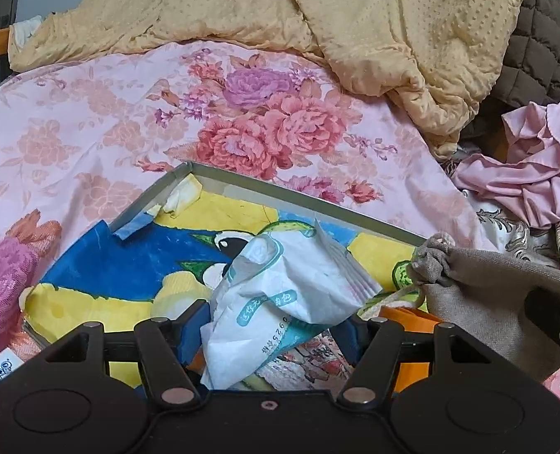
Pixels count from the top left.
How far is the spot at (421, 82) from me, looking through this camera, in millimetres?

Depth: 490 mm.

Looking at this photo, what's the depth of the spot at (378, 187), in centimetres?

43.4 cm, roughly.

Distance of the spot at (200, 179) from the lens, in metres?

0.338 m.

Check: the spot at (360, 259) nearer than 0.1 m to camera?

No

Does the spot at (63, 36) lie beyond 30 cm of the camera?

Yes

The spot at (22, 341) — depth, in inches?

The spot at (22, 341) sits about 6.0 in away.

